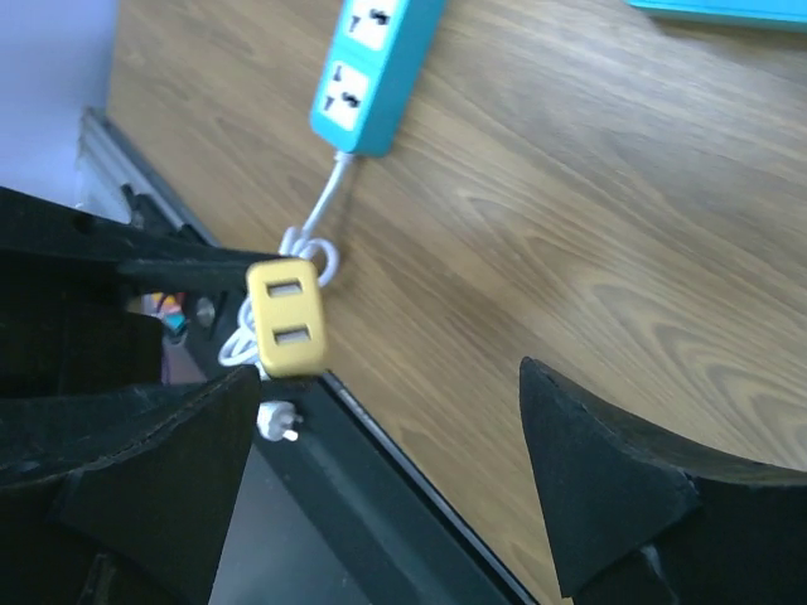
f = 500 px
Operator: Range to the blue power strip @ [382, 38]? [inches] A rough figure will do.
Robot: 11 inches.
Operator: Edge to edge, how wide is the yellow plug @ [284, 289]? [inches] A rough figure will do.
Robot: 1 inch or so.
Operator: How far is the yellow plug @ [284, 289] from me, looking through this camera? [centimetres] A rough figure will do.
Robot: Close to 19 centimetres.
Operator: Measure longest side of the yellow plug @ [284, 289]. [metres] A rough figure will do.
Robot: Maybe 0.04 metres.
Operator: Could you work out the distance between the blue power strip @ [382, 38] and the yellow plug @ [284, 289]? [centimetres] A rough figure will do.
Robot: Straight line: 18 centimetres.
